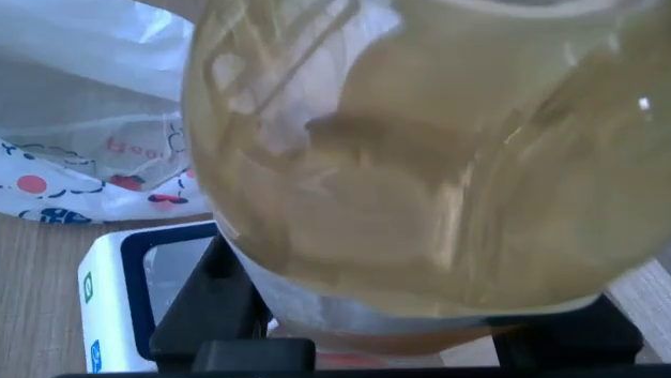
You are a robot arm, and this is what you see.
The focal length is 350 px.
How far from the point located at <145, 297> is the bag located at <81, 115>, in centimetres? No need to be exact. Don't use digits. Twenty-two centimetres.
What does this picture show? A shiny, rounded, yellowish-brown object fills much of the view above black gripper parts, with a plastic bag and a white and dark blue item on a wooden surface behind it.
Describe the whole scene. A glossy, amber-coloured rounded object is very close to the camera, with black gripper parts below it. Behind it on a wood-grain surface are a translucent plastic bag with colourful printed patterns and a white device-like item with a dark blue frame. The large object hides much of the rest of the scene.
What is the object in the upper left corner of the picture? It is a translucent plastic bag with red and blue printed designs.
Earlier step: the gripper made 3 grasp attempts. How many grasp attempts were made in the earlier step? 3 attempts
